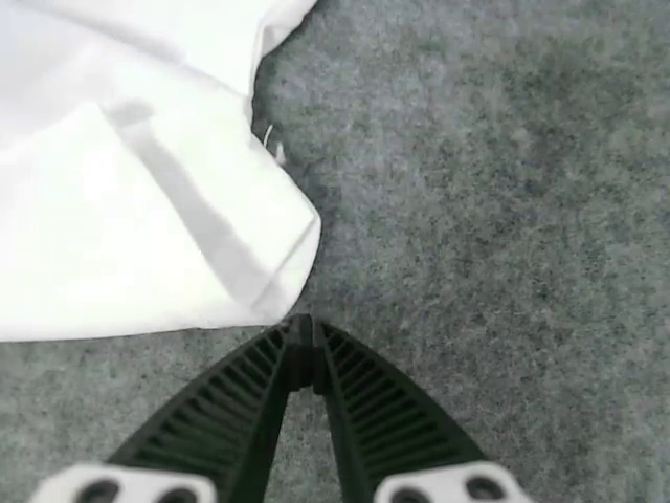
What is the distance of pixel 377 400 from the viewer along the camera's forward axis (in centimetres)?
9.2

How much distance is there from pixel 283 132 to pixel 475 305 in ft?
0.252

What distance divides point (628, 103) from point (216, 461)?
151mm

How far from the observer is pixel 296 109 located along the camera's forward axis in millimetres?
143

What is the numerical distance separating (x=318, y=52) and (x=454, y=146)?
0.165ft

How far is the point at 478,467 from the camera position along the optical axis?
0.072m

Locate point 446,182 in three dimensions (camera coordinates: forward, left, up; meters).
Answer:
(0.142, -0.030, 0.021)

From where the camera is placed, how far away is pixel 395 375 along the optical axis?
0.330 ft

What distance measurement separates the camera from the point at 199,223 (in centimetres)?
12.9

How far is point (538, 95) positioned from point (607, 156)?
0.028 meters

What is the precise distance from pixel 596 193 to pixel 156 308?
13.2 cm

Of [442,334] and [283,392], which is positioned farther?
[442,334]

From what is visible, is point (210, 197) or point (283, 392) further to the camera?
point (210, 197)

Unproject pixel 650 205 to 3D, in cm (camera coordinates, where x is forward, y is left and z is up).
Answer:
(14.3, -9.2, 1.4)

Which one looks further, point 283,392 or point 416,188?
point 416,188

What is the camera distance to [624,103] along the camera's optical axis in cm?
14.6

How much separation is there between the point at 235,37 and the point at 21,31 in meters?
0.063

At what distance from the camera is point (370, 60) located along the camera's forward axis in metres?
0.145

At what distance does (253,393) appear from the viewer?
0.092 meters

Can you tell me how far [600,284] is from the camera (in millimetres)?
140

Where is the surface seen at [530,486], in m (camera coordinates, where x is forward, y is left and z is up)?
(0.135, -0.053, -0.067)
